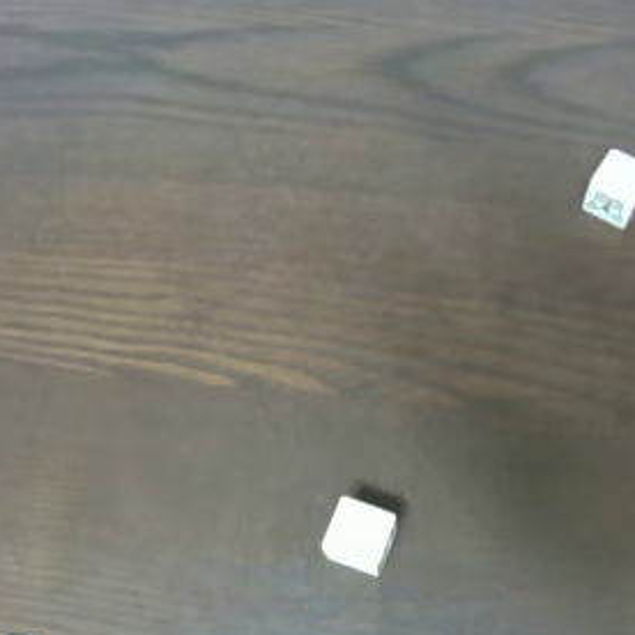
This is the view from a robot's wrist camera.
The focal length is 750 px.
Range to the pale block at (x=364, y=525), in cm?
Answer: Roughly 38.5cm from the viewpoint.
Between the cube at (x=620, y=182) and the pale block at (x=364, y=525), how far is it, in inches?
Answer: roughly 10.1in
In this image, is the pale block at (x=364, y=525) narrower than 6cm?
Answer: Yes
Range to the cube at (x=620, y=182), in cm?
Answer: The cube at (x=620, y=182) sits about 45.1cm away.
